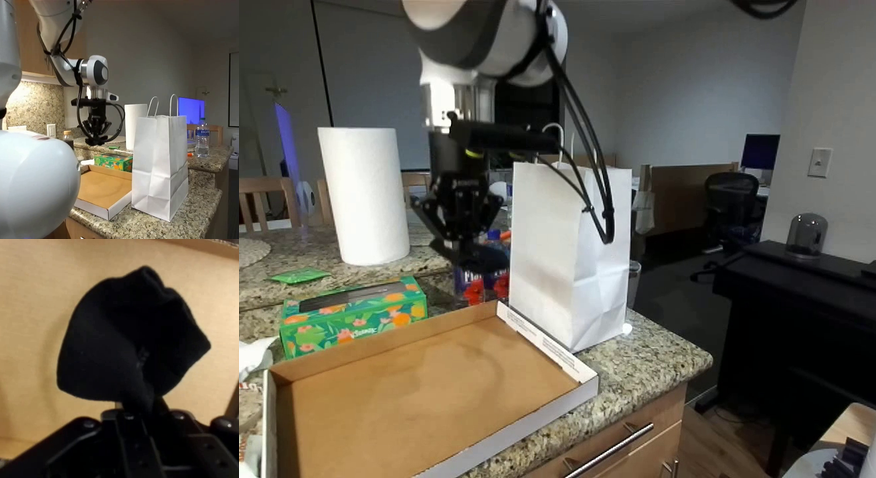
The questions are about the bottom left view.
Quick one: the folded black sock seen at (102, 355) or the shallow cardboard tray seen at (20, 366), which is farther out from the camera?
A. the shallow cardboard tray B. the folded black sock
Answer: A
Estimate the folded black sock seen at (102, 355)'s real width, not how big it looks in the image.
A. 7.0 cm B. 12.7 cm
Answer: A
